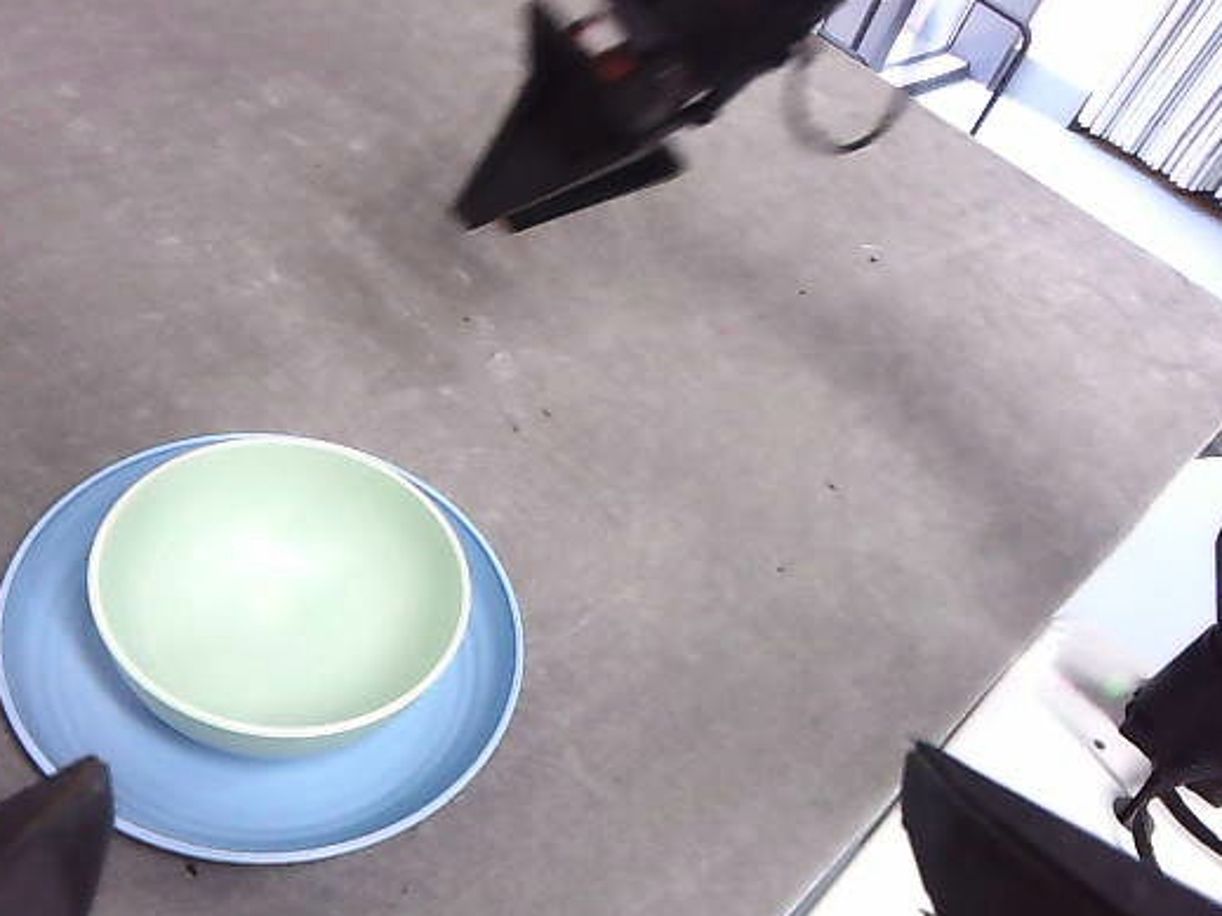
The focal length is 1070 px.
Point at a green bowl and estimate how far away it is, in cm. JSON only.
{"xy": [276, 587], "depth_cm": 44.9}
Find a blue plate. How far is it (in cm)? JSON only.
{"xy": [203, 804], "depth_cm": 38.3}
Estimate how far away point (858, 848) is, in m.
0.446
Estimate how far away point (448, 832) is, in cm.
40.5
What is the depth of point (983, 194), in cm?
88.7
